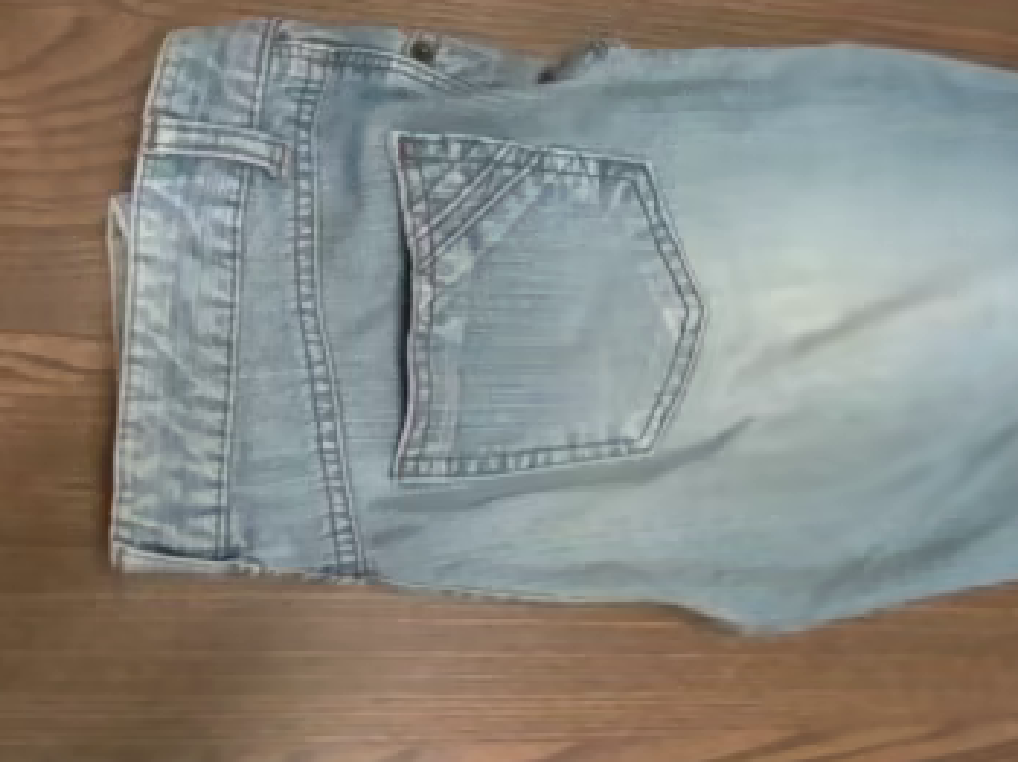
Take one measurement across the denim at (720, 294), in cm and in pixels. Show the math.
True span ≈ 23.6 cm
Edge pixels: (707, 616), (731, 49)
Span in pixels = √((731 − 707)² + (616 − 49)²) = 568 px
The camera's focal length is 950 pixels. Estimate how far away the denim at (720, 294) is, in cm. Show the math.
Distance from the camera = focal length × true span ÷ span in pixels = 950 × 23.6 ÷ 568 = 39.5 cm
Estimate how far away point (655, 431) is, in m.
0.392
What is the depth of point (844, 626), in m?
0.423
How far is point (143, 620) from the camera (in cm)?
36.6
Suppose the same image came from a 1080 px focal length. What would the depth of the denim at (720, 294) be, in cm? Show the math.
Distance from the camera = focal length × true span ÷ span in pixels = 1080 × 23.6 ÷ 568 = 44.9 cm
